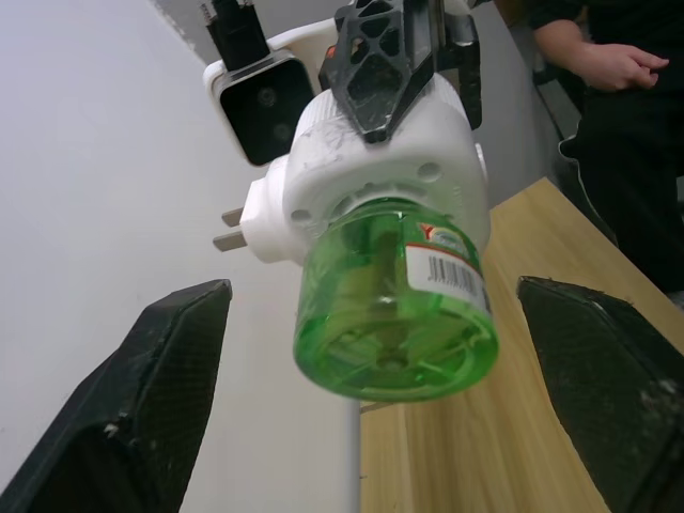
Input: So how far away from us is the person seen at (620, 128) in this picture?
a) 88 cm b) 44 cm
Output: a
Input: What is the distance between the camera and pixel (143, 413)?
Output: 6 cm
Input: I need to know: is pixel (476, 438) nearer the camera than pixel (406, 298) is?
a) No b) Yes
Output: a
Input: Between pixel (307, 89) and pixel (298, 236), which is at greater depth?
a) pixel (307, 89) b) pixel (298, 236)
Output: a
Input: The person seen at (620, 128) to pixel (298, 236), how far?
a) 21 cm b) 101 cm c) 59 cm d) 35 cm
Output: b
Input: Checking: how far is pixel (387, 52) from my camera right now?
a) 42 cm b) 21 cm c) 11 cm d) 85 cm
Output: c
Input: Compute the depth of pixel (463, 221) in camera coordinates.
a) 11 cm b) 6 cm
Output: a
